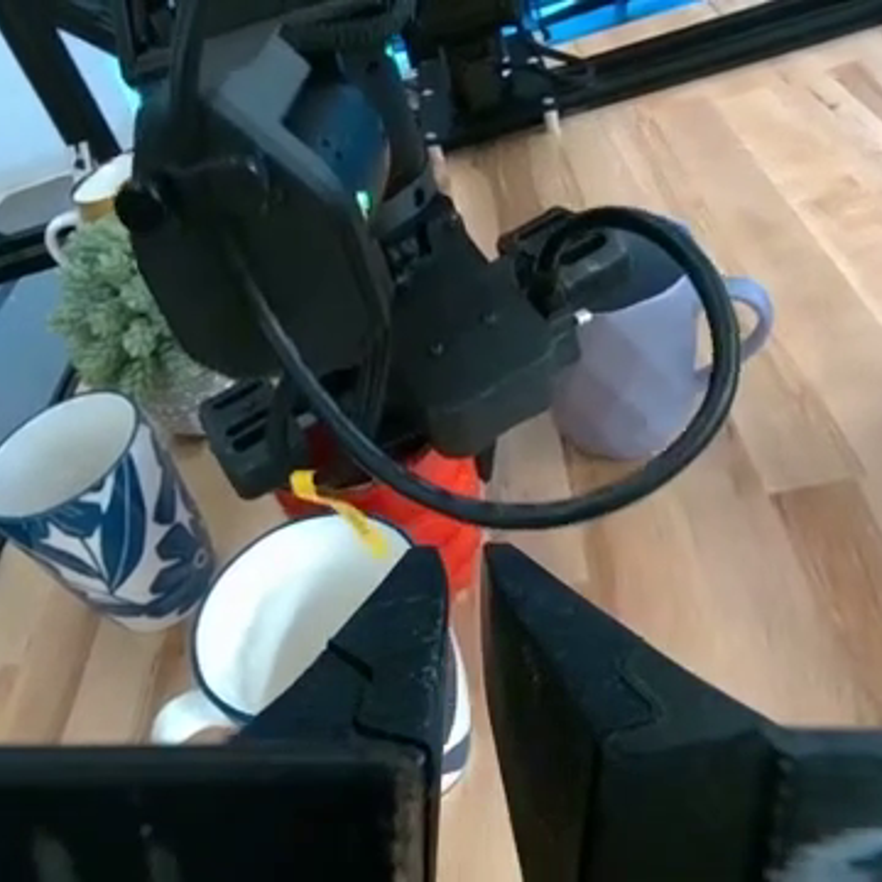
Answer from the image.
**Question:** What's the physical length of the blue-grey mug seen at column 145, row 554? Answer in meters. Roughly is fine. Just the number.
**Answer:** 0.13

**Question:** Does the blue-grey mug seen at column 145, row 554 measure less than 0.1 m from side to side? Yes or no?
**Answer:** Yes.

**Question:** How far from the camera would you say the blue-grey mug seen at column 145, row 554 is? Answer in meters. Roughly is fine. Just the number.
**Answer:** 0.38

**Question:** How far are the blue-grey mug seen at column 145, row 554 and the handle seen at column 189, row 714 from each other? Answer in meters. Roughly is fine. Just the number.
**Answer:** 0.14

